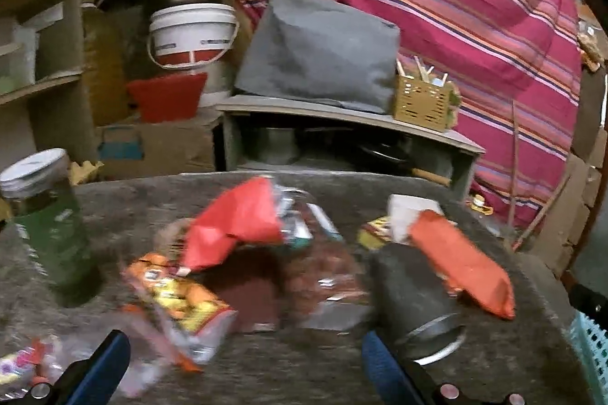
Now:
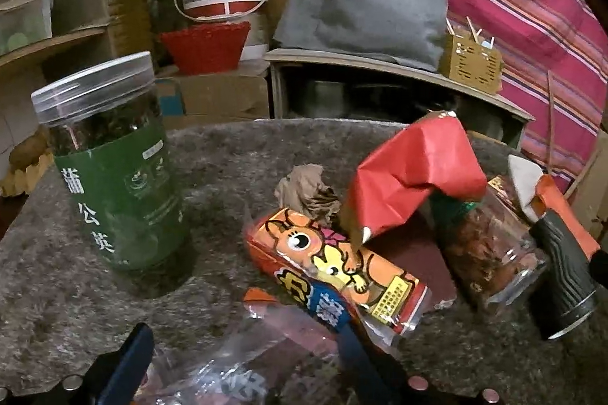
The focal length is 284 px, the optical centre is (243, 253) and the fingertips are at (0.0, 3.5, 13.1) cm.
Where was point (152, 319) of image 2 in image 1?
[68, 320]
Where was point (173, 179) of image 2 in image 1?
[80, 231]
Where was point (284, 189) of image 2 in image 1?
[159, 237]
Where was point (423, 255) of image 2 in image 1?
[257, 288]
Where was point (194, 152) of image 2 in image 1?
[123, 202]
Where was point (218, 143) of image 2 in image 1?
[142, 195]
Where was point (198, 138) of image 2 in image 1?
[128, 191]
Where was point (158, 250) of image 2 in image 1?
[69, 276]
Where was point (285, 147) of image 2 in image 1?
[191, 200]
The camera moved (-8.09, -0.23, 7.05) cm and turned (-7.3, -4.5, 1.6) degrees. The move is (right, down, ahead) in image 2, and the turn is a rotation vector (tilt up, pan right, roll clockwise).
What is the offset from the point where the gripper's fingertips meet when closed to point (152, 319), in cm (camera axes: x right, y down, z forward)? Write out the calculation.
Match in image 1: (68, 320)
Lens distortion: too large to triangulate
Estimated depth ≈ 15.1 cm
Right of the camera ≈ -5.2 cm
Down from the camera ≈ 3.7 cm
From the fingertips = (right, down, depth) - fingertips = (-5.2, 3.7, 15.1) - (0.0, 3.5, 13.1) = (-5.2, 0.2, 2.0) cm
Would closing now pinch that exact spot? no
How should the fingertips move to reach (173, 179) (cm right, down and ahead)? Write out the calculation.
Match in image 1: (80, 231)
Lens distortion: too large to triangulate
Estimated depth ≈ 13.6 cm
Right of the camera ≈ -3.5 cm
Down from the camera ≈ -3.7 cm
From the fingertips = (right, down, depth) - fingertips = (-3.5, -3.7, 13.6) - (0.0, 3.5, 13.1) = (-3.5, -7.2, 0.5) cm
Would closing now pinch that exact spot? no
